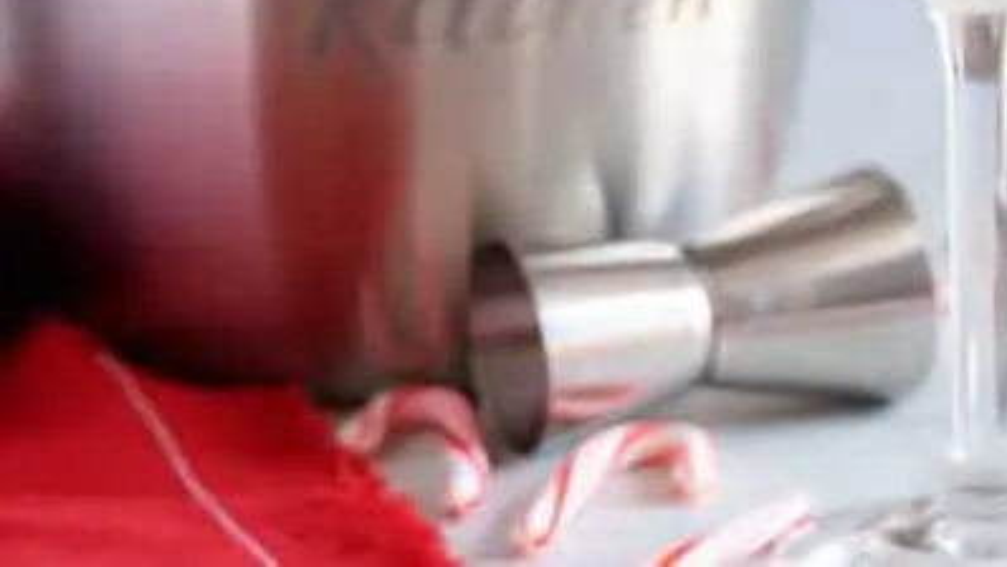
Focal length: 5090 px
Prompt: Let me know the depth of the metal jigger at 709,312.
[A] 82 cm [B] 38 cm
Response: [A] 82 cm

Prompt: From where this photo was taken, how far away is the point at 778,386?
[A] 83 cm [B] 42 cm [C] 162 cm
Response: [A] 83 cm

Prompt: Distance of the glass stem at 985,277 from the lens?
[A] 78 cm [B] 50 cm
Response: [A] 78 cm

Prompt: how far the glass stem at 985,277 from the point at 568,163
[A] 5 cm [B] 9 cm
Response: [B] 9 cm

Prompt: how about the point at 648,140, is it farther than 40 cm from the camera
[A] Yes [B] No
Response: [A] Yes

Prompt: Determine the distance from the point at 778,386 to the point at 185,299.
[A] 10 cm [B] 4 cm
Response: [A] 10 cm

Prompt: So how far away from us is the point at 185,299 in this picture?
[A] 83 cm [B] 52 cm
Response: [A] 83 cm

